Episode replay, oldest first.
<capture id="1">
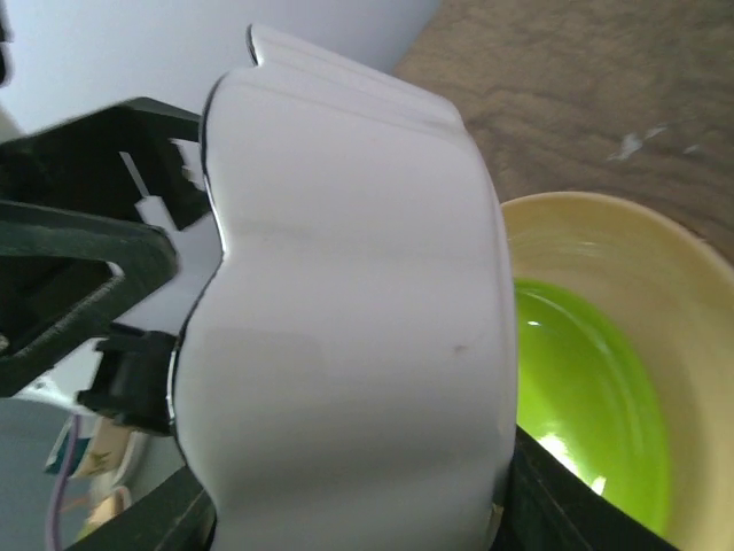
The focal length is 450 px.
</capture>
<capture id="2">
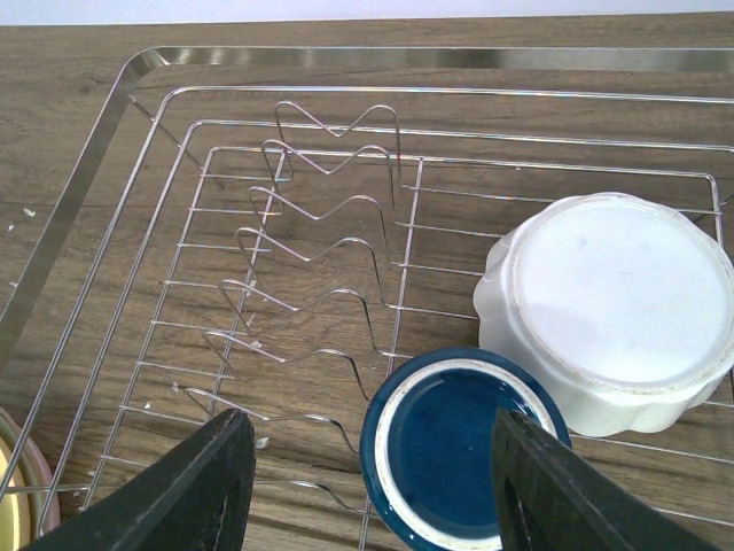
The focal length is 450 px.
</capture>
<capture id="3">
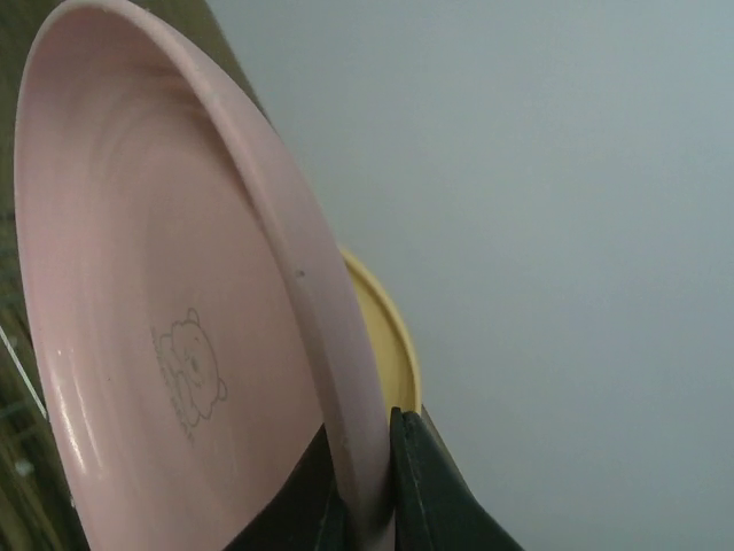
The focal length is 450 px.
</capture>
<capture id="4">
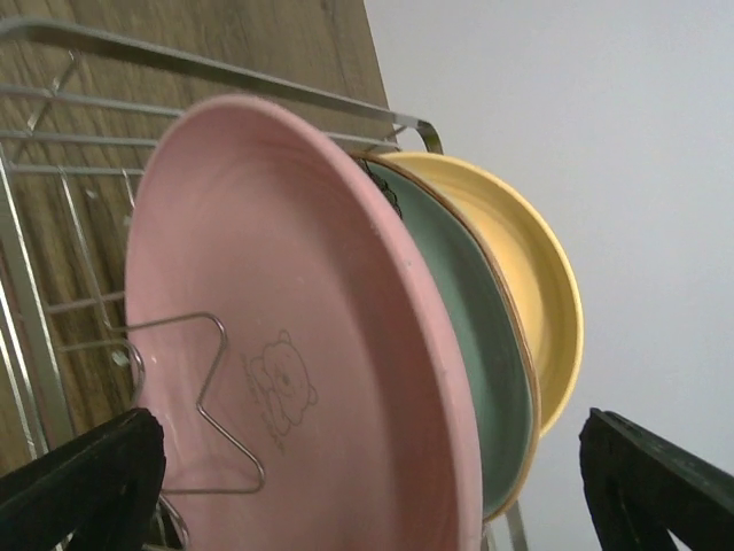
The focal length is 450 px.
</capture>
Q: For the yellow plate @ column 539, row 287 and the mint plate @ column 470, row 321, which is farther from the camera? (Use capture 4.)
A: Probably the yellow plate.
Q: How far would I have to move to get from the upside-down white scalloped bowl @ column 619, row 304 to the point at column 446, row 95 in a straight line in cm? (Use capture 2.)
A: Roughly 24 centimetres.
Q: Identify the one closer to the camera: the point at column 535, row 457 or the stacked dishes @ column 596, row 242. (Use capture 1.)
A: It looks like the point at column 535, row 457 is nearer.
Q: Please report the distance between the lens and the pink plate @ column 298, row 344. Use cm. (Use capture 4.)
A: 16 centimetres from the camera.
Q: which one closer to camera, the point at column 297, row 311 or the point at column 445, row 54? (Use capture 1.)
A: That's the point at column 297, row 311.
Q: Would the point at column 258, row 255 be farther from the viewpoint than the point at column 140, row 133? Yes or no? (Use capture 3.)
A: No.
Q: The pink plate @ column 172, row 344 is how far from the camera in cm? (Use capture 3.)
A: I'd say 16 centimetres.
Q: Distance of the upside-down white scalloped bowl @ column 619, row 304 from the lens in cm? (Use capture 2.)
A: 23 centimetres or so.
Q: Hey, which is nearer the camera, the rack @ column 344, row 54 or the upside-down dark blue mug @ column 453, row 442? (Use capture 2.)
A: Going with the upside-down dark blue mug.
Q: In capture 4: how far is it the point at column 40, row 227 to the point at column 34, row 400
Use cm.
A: It's about 8 centimetres.
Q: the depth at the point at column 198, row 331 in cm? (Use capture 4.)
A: Around 19 centimetres.
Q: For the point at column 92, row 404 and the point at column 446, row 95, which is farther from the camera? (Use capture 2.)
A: Looks like the point at column 446, row 95.
